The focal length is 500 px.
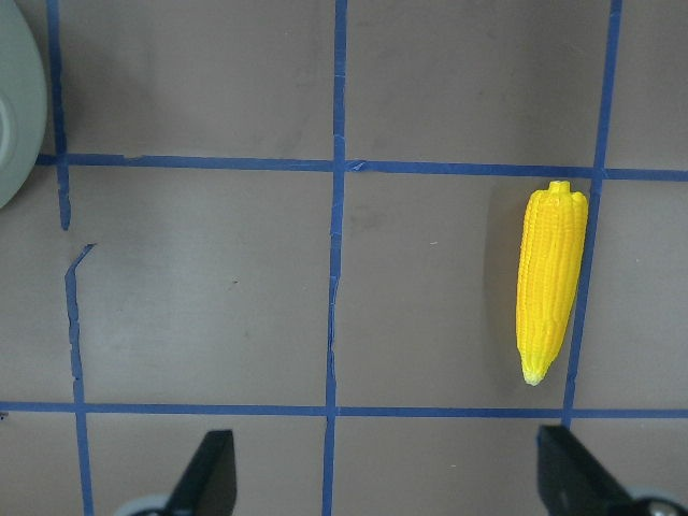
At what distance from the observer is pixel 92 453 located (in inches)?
19.61

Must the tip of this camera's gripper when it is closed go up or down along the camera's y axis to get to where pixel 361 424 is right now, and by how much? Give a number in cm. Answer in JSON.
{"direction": "down", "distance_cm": 10.7}

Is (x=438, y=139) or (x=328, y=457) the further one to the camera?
(x=328, y=457)

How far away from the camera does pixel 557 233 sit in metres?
0.416

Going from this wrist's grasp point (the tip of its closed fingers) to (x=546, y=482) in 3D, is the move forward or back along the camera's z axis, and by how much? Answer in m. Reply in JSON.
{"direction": "back", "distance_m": 0.021}

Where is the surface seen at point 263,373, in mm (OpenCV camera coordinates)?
(-79, 111, 486)

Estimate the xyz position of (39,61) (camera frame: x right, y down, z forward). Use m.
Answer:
(-0.250, -0.162, 0.405)

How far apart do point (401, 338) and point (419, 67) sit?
9.77 inches

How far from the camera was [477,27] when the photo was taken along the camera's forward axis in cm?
42.7

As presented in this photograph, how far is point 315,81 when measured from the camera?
1.417ft

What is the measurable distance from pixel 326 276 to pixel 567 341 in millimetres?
244

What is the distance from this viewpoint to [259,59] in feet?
1.400

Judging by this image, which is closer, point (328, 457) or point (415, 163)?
point (415, 163)

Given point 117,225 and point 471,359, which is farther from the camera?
point 471,359

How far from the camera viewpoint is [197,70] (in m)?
0.427

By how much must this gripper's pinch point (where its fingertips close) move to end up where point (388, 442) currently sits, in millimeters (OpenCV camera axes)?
(31, 127, 345)

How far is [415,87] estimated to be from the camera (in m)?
0.435

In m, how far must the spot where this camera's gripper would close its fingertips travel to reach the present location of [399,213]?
0.316

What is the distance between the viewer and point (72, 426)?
1.611 ft

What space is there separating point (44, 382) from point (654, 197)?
1.981 ft

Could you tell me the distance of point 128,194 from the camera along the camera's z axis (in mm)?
447

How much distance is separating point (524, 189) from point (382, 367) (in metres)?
0.214

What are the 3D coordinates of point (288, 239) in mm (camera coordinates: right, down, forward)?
(-52, -19, 460)

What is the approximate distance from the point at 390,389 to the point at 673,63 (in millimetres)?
392

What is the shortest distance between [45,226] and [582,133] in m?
0.491
